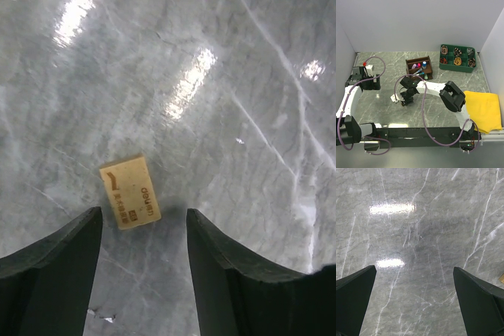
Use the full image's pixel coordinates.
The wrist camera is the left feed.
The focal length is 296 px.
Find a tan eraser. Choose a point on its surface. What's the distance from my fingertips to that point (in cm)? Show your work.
Where the fingertips would meet: pixel (142, 214), depth ≈ 14.9 cm
Tan eraser: pixel (130, 192), depth ≈ 13.9 cm
Forward = object depth − fingertip depth = 13.9 − 14.9 = -1.0 cm
Right of the fingertips ≈ -0.5 cm
Down from the fingertips ≈ -1.2 cm
Distance = √(forward² + right² + down²) = √((-1.0)² + (-0.5)² + (-1.2)²) = 1.6 cm
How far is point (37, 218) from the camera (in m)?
0.150
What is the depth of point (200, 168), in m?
0.153
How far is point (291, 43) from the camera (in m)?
0.142
